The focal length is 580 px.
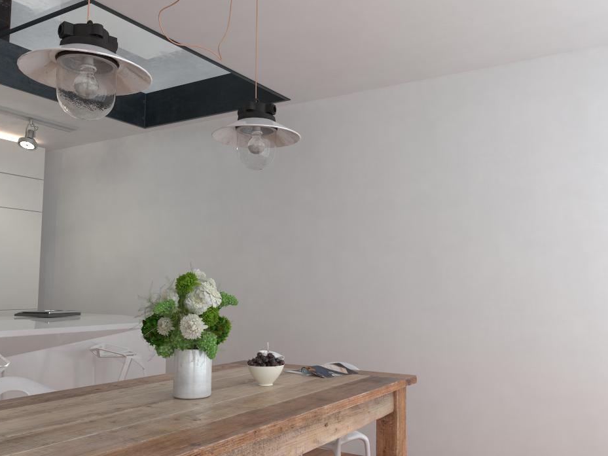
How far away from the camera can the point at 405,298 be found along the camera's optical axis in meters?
3.80

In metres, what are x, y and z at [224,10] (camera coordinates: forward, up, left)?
(2.95, 1.10, 0.40)

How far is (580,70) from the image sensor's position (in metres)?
3.35

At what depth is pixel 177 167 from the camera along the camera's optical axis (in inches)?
198

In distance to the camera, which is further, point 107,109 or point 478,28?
point 478,28

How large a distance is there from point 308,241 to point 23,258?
2.86 m

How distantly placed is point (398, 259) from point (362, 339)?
607 millimetres

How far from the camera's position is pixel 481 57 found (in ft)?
11.5

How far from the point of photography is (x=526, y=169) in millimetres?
3460

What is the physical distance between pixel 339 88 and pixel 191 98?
4.59 feet

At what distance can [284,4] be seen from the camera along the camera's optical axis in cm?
288

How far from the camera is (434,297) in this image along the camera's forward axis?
3.69 m

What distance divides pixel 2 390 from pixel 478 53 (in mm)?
3061

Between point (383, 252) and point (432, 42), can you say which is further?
point (383, 252)

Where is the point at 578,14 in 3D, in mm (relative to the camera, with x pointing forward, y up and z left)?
(2932, 1086, -1392)

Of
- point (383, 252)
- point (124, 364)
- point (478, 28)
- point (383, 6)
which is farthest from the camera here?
point (383, 252)

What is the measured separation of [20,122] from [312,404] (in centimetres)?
420

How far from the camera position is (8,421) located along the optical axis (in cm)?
165

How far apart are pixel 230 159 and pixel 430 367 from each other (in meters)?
2.27

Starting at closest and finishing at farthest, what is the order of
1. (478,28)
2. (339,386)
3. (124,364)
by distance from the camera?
(339,386) < (478,28) < (124,364)

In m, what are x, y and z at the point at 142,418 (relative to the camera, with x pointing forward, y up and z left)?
(1.69, -0.55, 0.47)

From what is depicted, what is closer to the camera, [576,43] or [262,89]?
[576,43]

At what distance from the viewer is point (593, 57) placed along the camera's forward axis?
3317 millimetres
